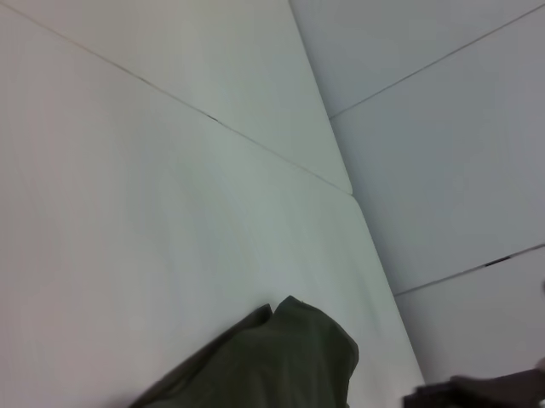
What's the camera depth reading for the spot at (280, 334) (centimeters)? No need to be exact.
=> approximately 43 centimetres
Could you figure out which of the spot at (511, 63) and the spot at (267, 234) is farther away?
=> the spot at (511, 63)
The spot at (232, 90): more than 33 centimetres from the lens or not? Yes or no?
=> yes
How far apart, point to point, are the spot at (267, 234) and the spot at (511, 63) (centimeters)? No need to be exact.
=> approximately 61 centimetres
